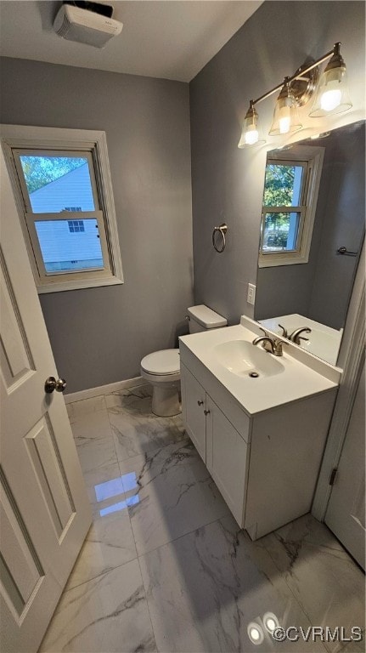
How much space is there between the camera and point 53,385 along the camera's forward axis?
103cm

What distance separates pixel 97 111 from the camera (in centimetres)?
179

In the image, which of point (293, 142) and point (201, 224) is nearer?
point (293, 142)

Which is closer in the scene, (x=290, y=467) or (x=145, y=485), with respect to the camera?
(x=290, y=467)

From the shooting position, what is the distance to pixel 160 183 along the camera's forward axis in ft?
6.84

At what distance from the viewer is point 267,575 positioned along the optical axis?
118 cm

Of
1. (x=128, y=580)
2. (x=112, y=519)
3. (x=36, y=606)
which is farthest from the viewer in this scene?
(x=112, y=519)

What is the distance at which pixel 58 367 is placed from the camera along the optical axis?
224 centimetres

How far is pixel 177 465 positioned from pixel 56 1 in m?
2.43

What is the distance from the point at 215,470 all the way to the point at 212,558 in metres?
0.36

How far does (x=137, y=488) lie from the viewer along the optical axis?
5.23 feet

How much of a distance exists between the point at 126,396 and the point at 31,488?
1.51 m

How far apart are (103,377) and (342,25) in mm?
2475

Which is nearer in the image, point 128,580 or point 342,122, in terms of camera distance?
point 342,122

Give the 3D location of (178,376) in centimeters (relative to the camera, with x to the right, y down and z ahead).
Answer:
(-3, 37, 198)

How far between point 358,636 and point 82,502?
4.00ft

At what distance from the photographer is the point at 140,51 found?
1550 mm

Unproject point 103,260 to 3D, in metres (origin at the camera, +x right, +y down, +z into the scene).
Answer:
(-0.65, -0.54, 2.19)

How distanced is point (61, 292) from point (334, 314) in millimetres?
1827

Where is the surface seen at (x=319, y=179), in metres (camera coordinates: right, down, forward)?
(0.58, -0.62, 1.14)

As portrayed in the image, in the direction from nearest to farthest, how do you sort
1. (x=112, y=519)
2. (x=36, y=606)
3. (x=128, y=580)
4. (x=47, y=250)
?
(x=36, y=606), (x=128, y=580), (x=112, y=519), (x=47, y=250)

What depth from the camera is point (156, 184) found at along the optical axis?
2.08 metres

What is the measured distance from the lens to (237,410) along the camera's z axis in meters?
1.09
